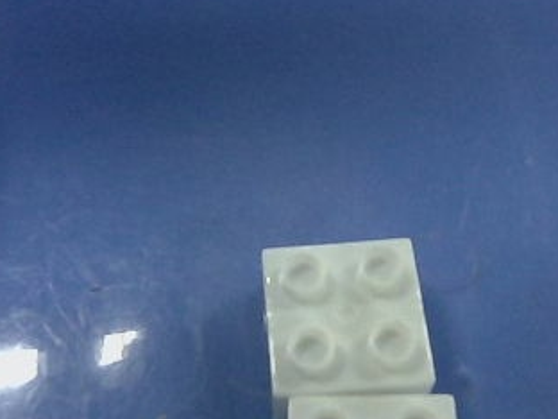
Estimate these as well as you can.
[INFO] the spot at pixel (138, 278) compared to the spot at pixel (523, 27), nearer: The spot at pixel (138, 278)
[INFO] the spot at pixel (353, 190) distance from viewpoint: 20.3 centimetres
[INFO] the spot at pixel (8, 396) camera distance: 17.8 centimetres
